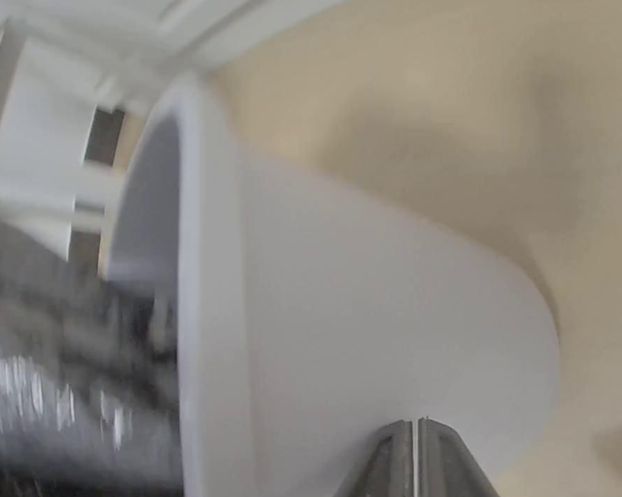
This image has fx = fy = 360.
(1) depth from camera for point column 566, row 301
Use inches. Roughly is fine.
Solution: 9 in
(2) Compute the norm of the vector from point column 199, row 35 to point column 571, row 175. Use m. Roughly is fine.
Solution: 0.61 m
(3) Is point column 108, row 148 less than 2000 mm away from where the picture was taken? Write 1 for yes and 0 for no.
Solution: 1
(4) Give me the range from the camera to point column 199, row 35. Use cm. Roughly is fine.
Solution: 58 cm
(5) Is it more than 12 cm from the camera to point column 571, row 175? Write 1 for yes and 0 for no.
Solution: 1
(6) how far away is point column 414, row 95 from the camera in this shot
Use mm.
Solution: 349 mm
